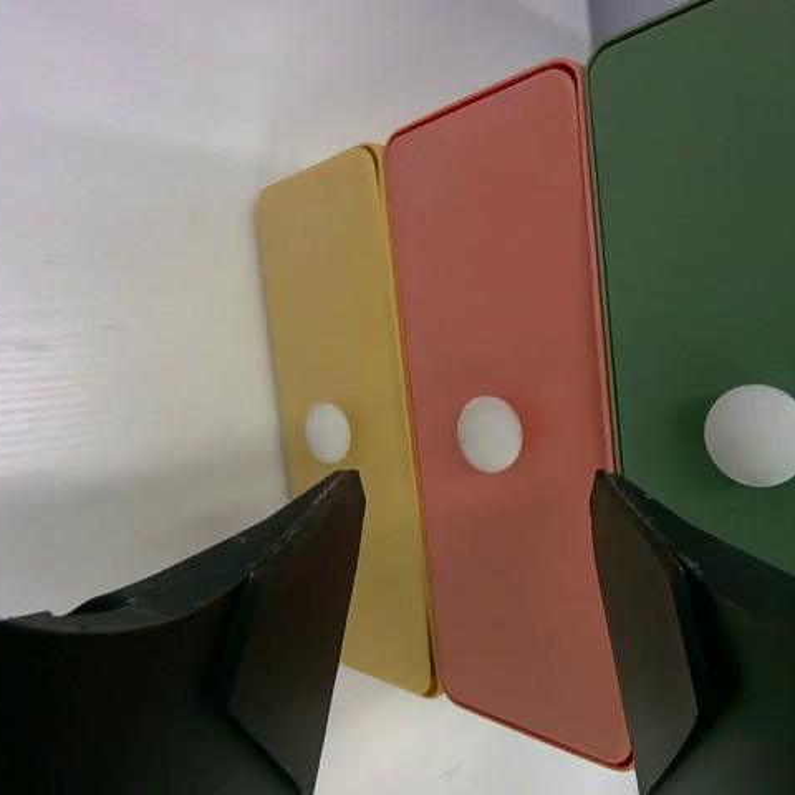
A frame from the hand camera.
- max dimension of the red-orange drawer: 0.180 metres
